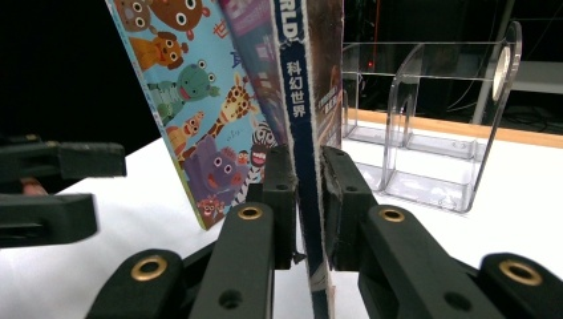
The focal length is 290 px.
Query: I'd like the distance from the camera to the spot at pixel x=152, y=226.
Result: 12.0 inches
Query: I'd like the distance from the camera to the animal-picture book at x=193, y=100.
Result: 9.8 inches
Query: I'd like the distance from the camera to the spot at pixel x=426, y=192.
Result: 11.7 inches
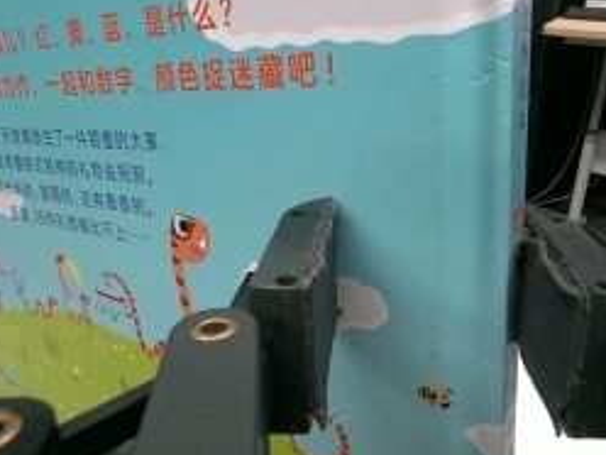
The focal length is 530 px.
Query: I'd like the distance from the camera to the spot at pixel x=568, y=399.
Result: 2.8 inches
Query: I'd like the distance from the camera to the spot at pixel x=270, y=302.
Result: 2.8 inches
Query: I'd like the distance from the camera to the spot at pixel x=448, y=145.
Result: 3.2 inches
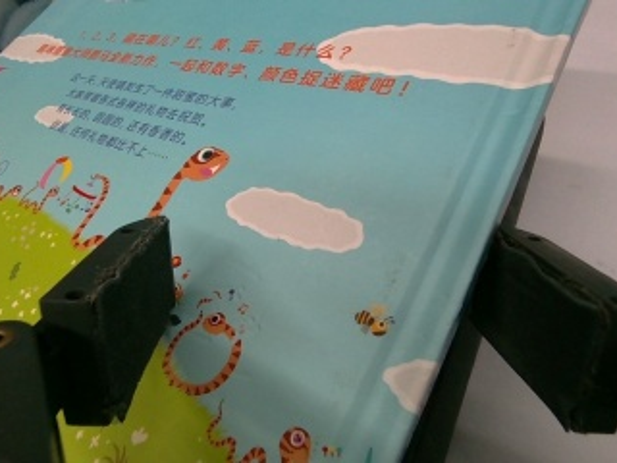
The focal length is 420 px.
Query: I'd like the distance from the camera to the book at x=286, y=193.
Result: 3.9 inches
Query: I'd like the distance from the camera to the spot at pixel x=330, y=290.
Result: 3.3 inches
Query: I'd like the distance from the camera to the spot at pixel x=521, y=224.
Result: 6.2 inches
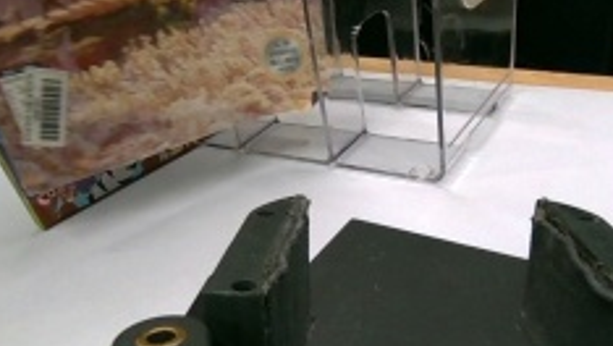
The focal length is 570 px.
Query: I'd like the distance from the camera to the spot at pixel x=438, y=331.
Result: 7.4 inches
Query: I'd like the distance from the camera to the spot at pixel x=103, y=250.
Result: 13.6 inches
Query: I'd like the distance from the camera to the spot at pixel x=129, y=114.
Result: 14.1 inches
